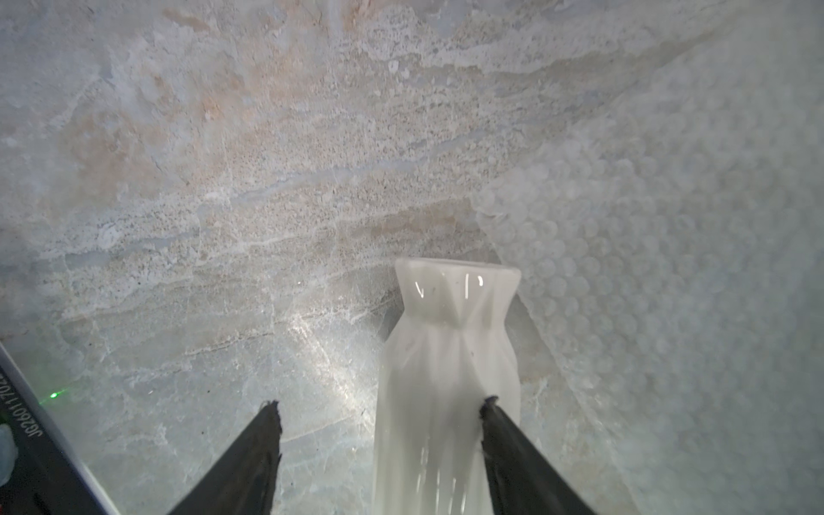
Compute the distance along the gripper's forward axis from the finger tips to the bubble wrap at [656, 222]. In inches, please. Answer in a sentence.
For the fingertips to be even with the bubble wrap at [656, 222], the arm must advance 3.1 inches.
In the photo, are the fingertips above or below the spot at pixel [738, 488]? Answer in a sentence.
The fingertips appear above the spot at pixel [738, 488] in the photo.
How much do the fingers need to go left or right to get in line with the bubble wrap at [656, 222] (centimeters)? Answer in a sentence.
The lateral move that lines the hand up with the bubble wrap at [656, 222] is 13.3 centimeters to the right.
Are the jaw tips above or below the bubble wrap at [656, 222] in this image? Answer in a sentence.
The jaw tips appear below the bubble wrap at [656, 222] in the image.
